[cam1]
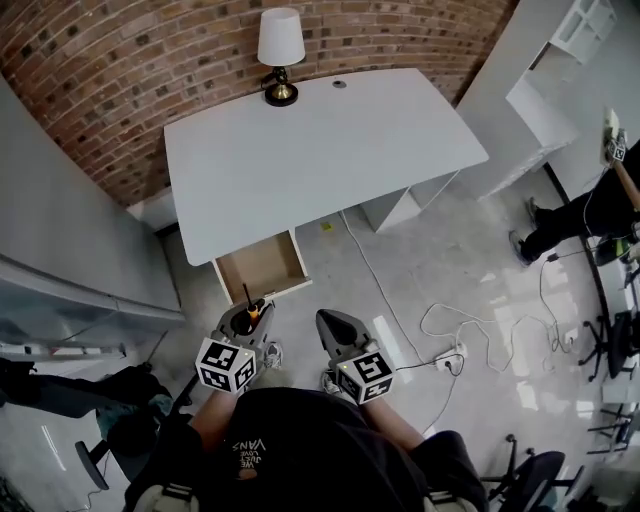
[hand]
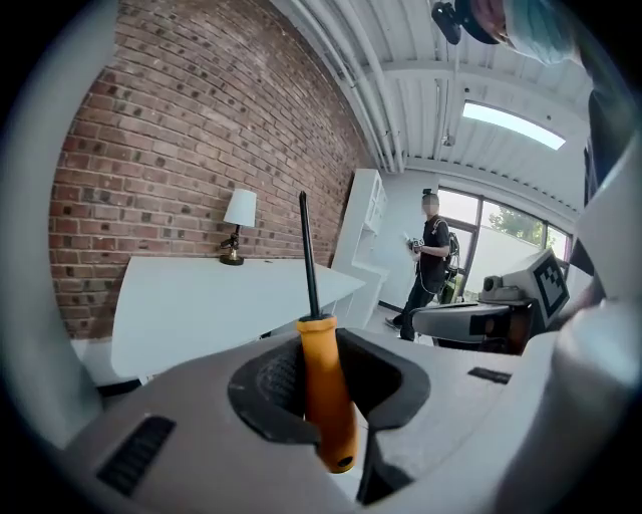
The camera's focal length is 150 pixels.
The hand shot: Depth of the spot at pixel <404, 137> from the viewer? approximately 2.06 m
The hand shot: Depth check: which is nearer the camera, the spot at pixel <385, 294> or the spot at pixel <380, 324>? the spot at pixel <380, 324>
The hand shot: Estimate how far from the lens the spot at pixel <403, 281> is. approximately 2.76 m
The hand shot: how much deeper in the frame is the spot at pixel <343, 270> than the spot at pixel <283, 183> approximately 0.83 m
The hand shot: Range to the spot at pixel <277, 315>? approximately 0.43 m
